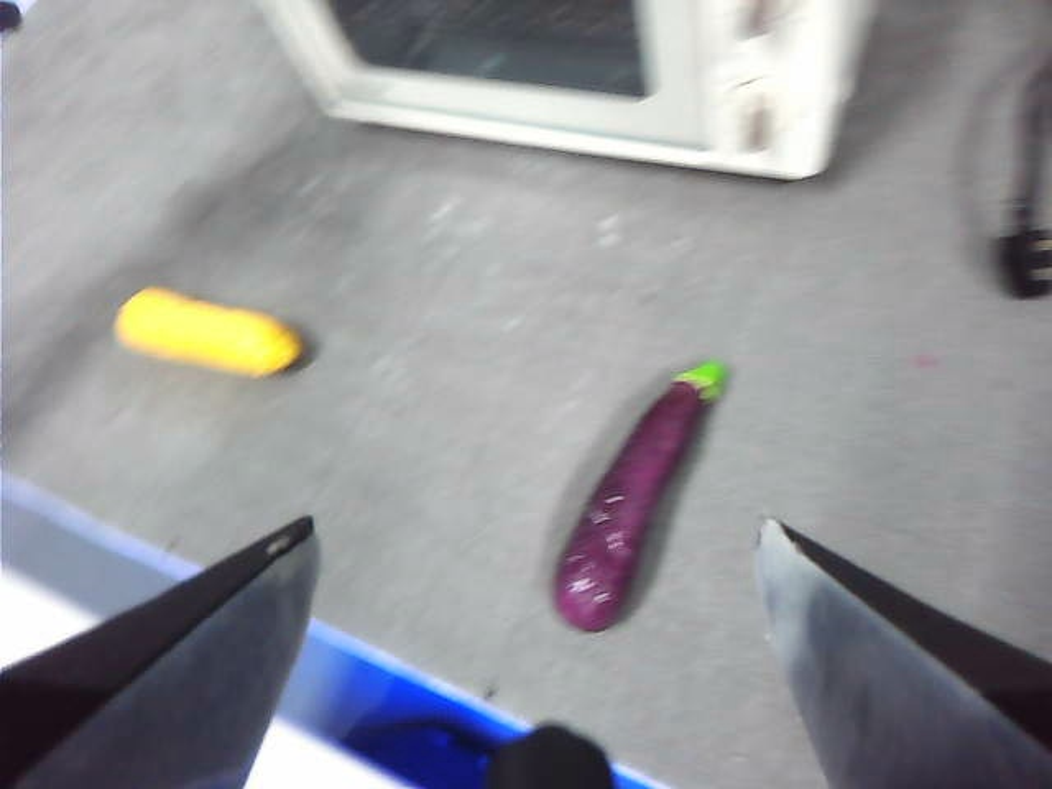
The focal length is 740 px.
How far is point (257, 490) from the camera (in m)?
0.453
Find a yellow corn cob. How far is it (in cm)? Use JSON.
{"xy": [161, 324], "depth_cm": 48.7}
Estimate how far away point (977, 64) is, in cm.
49.2
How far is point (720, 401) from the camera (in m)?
0.417
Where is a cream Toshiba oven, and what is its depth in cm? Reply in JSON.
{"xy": [735, 86], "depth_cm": 40.3}
